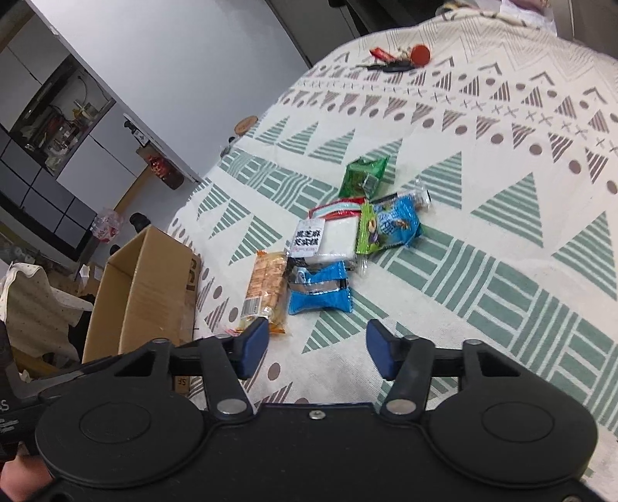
Between the surface at column 237, row 218 and the surface at column 342, row 329, the lens is nearest to the surface at column 342, row 329.
In camera coordinates, the surface at column 323, row 256 has a depth of ten inches.
Judging by eye, the surface at column 537, row 185 is eight inches from the camera.
The front-to-back separation from the surface at column 503, row 468 back to the surface at column 419, row 272 is eight inches.
Measured from the camera, the surface at column 454, row 270 is eight inches away.
